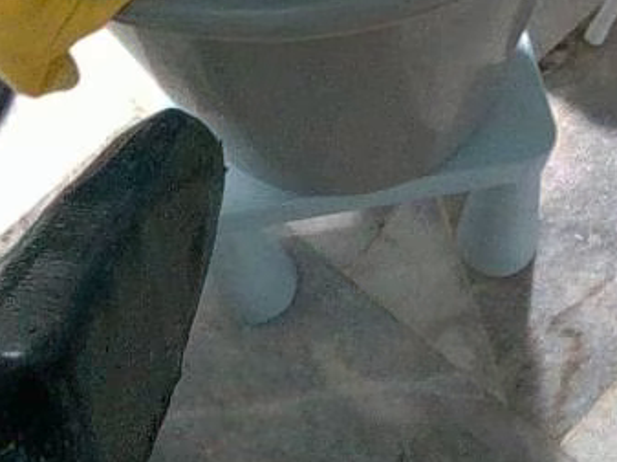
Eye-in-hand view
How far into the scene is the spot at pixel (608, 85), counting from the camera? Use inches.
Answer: 33.1 inches
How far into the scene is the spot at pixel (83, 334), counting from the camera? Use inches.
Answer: 2.6 inches
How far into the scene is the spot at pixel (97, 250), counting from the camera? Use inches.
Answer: 2.8 inches
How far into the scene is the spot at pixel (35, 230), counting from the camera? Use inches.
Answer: 2.9 inches
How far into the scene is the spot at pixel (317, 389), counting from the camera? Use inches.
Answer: 30.9 inches
